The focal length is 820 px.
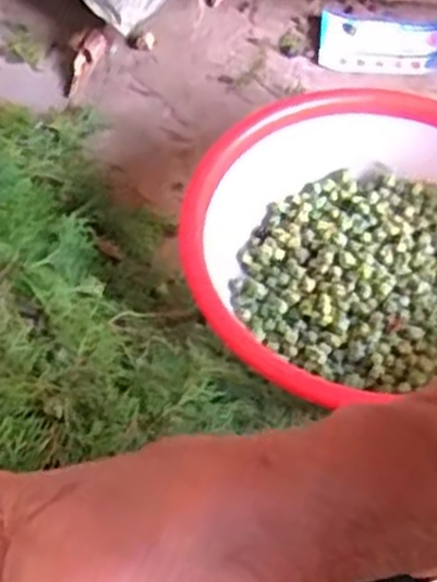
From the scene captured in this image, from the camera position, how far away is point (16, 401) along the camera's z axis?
0.578 meters

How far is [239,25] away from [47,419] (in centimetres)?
67.1

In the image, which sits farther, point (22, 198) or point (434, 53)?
point (434, 53)

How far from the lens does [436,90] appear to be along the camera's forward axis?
99.7 cm

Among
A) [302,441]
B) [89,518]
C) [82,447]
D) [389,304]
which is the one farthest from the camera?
[389,304]

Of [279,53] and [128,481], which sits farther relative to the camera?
[279,53]

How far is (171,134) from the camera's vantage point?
972mm

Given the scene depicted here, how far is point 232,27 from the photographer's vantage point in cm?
106.0

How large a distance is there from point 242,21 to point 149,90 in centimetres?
16.9

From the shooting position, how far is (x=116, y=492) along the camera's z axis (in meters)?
0.210

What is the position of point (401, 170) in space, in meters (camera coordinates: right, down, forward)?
(0.196, -0.130, 0.877)

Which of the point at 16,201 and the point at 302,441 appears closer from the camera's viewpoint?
the point at 302,441

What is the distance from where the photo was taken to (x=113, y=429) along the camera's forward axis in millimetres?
578

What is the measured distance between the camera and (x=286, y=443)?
0.226 meters

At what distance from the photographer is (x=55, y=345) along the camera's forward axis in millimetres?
638

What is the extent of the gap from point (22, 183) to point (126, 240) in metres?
0.131

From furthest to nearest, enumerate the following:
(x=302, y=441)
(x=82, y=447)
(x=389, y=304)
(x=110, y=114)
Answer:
1. (x=110, y=114)
2. (x=389, y=304)
3. (x=82, y=447)
4. (x=302, y=441)

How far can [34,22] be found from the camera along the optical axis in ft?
3.453

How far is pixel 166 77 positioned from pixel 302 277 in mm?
339

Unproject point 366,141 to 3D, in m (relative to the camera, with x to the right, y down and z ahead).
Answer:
(0.158, -0.159, 0.872)

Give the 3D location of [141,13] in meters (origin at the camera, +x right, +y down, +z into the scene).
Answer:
(-0.089, -0.320, 0.947)

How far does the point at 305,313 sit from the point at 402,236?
0.136m

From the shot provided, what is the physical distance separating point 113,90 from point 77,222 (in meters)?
0.249
